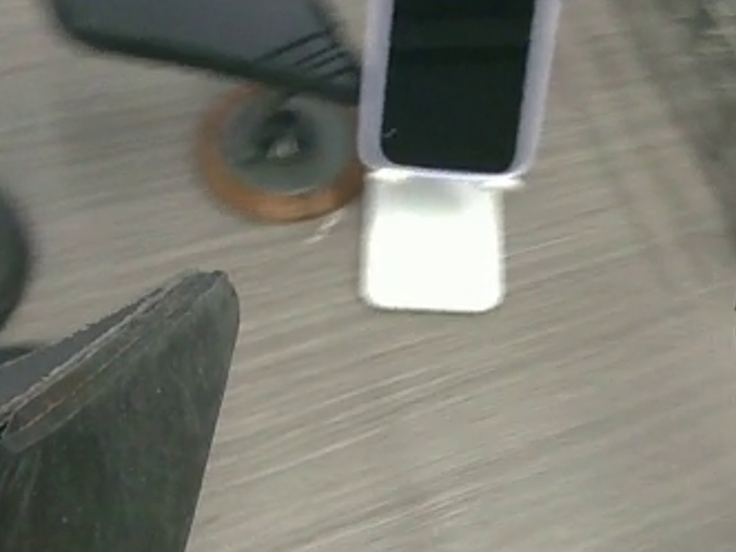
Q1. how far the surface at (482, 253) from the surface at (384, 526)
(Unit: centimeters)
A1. Approximately 13.7 cm.

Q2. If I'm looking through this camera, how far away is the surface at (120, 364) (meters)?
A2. Approximately 0.112 m.

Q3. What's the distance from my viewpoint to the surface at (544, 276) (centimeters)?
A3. Approximately 44.0 cm.

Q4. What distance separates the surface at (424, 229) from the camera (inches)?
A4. Approximately 17.4 in.

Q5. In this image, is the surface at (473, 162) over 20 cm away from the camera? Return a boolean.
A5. True

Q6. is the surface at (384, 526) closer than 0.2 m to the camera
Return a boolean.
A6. False

